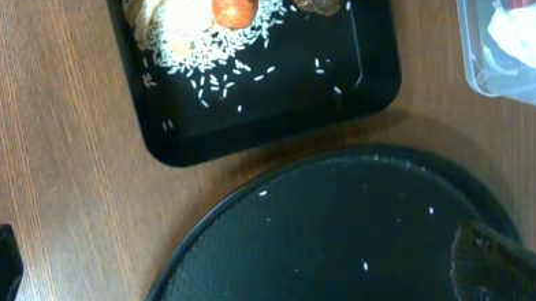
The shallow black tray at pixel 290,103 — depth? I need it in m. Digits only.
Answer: 0.343
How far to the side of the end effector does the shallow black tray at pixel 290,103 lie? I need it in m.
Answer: right 0.039
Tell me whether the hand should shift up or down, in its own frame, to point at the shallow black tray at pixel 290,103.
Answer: down
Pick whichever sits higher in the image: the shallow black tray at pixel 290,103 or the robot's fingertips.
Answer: the shallow black tray at pixel 290,103
